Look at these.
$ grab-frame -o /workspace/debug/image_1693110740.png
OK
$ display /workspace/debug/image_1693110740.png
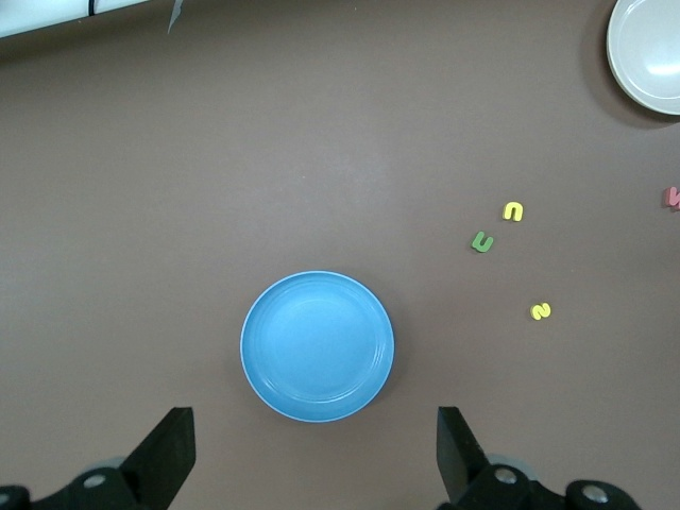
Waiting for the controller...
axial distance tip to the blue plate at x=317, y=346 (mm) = 380
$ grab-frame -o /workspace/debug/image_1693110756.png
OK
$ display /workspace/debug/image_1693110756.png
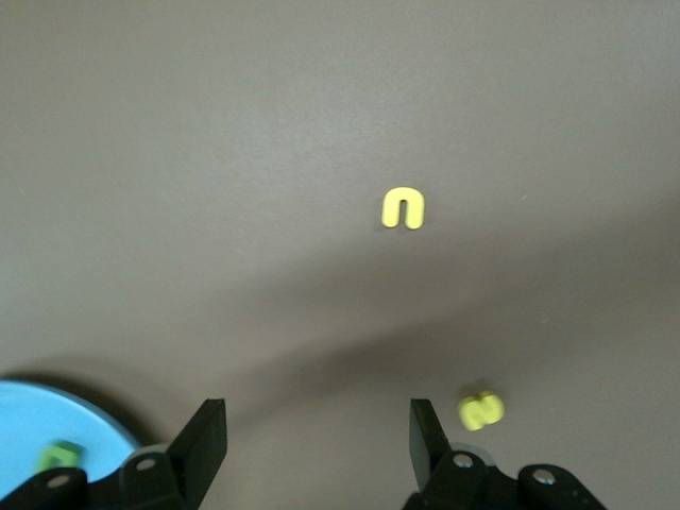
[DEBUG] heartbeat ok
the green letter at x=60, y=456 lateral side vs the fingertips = left
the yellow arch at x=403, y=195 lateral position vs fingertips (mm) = right by 46
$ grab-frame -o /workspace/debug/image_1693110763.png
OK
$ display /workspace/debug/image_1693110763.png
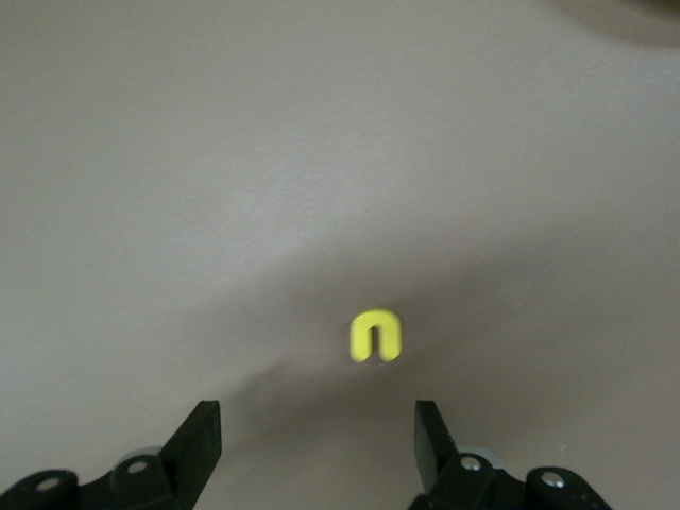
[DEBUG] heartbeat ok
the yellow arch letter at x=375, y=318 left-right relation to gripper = right
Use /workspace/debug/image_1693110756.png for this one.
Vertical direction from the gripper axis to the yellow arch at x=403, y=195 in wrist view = up
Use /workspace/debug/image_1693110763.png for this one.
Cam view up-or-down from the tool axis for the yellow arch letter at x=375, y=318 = up
